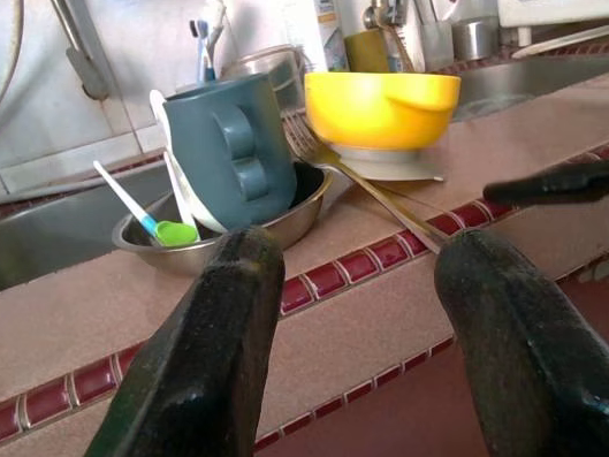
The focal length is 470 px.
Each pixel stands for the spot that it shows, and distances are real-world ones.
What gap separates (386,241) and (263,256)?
0.179 meters

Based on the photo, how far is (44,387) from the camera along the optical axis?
0.215m

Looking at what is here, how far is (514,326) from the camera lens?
2.65 inches

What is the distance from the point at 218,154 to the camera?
27.7 centimetres

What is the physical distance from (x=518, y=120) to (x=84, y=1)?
58.6cm

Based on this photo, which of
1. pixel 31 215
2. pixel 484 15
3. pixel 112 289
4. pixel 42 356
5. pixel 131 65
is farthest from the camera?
pixel 484 15

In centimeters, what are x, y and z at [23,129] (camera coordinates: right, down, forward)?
(-39.1, -13.8, 65.6)

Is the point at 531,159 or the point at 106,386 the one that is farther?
the point at 531,159

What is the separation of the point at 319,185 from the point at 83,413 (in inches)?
7.10

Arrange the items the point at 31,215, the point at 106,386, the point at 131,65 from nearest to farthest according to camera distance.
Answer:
the point at 106,386
the point at 31,215
the point at 131,65

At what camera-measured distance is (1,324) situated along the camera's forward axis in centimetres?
28.6

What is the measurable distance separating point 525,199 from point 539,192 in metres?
0.012

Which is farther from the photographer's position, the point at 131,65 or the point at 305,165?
the point at 131,65

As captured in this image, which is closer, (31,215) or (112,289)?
(112,289)

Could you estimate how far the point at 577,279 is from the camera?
0.336 metres

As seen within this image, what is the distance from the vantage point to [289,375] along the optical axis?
24.8 cm

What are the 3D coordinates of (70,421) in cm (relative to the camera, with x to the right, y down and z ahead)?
(-10.3, 8.5, 21.1)

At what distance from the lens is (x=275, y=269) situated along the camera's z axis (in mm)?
100

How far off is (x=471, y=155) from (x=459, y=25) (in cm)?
58.1

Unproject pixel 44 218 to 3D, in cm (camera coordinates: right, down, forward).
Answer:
(-33.9, -1.4, 61.7)

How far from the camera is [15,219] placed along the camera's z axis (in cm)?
60.0

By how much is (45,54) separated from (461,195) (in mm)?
610

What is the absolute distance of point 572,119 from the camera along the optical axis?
14.64 inches
